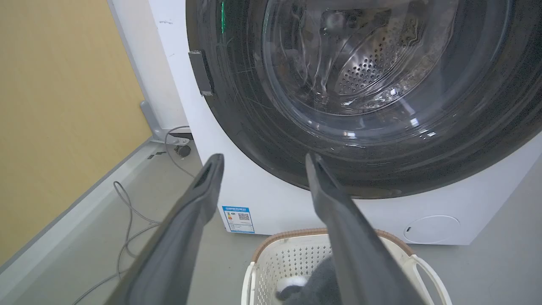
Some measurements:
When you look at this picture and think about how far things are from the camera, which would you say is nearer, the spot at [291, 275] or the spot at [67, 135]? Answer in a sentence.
Of the two, the spot at [291, 275] and the spot at [67, 135], the one nearest the camera is the spot at [291, 275].
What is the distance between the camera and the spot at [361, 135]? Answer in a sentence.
The distance from the camera to the spot at [361, 135] is 36.5 cm.
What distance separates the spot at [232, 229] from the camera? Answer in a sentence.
From where the picture was taken, the spot at [232, 229] is about 57.2 cm away.
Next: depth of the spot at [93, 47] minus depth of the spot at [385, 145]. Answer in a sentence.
Relative to the camera, the spot at [93, 47] is deeper than the spot at [385, 145] by 37.1 cm.
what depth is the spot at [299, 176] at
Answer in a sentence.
Seen from the camera, the spot at [299, 176] lies at a depth of 37.7 cm.
